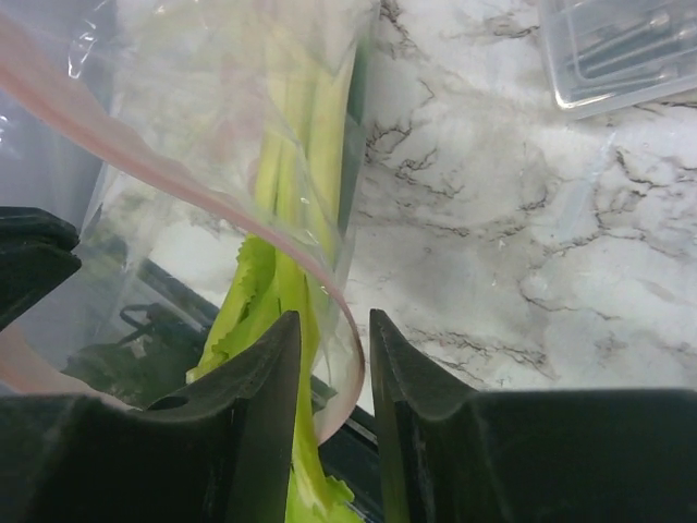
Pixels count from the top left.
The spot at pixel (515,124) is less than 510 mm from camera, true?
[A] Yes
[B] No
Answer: A
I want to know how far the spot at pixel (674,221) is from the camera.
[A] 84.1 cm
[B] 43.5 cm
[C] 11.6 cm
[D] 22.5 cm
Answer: D
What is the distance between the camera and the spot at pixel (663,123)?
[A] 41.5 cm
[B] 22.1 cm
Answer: B
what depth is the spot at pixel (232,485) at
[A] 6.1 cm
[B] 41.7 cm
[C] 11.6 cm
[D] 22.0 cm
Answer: A
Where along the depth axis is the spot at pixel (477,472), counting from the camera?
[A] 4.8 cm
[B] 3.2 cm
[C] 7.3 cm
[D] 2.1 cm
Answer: B
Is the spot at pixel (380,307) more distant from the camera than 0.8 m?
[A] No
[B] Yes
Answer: A
